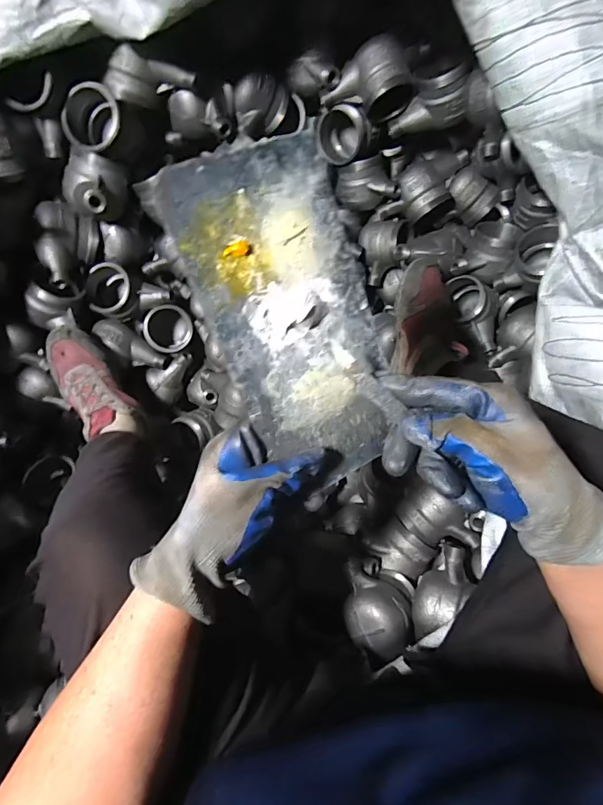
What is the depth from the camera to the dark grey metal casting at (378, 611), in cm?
53.5
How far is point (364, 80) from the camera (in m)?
0.57
